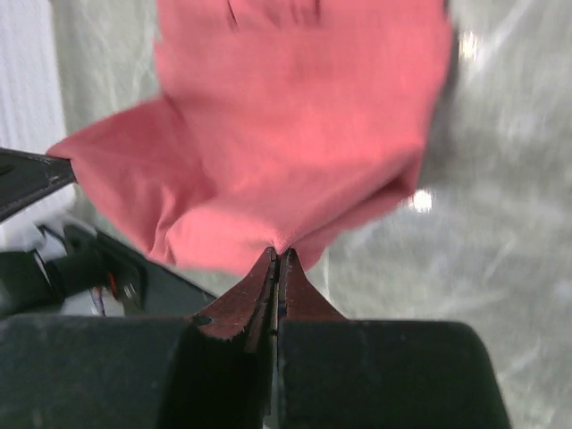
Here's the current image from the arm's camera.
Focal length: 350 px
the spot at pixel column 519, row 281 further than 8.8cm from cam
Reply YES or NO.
YES
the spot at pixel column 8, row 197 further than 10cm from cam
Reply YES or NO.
YES
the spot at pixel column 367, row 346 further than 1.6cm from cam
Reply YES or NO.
YES
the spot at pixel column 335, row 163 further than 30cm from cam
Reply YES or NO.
NO
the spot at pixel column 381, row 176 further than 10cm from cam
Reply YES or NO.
YES
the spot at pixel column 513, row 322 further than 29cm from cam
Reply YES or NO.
NO
